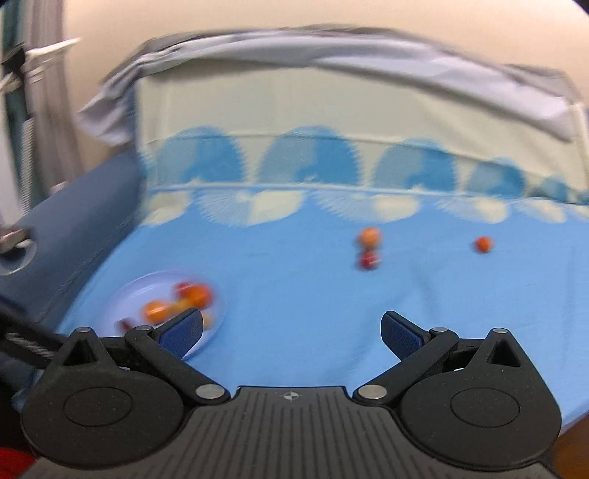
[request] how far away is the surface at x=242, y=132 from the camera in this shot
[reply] 65.8cm
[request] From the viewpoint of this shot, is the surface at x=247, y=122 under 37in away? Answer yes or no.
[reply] yes
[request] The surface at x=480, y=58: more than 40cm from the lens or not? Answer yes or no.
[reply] yes
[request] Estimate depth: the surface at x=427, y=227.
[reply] 56.3cm
